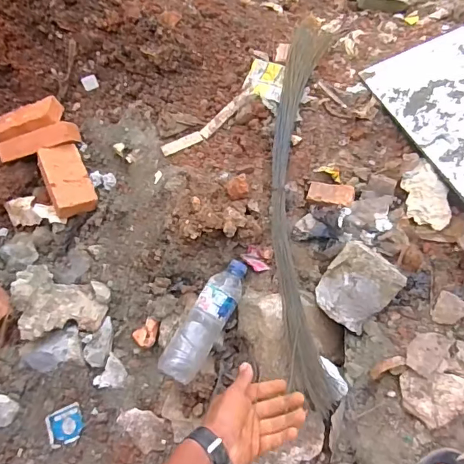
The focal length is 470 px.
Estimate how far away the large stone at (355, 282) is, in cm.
76.8
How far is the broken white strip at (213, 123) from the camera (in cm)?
96.0
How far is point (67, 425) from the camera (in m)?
0.80
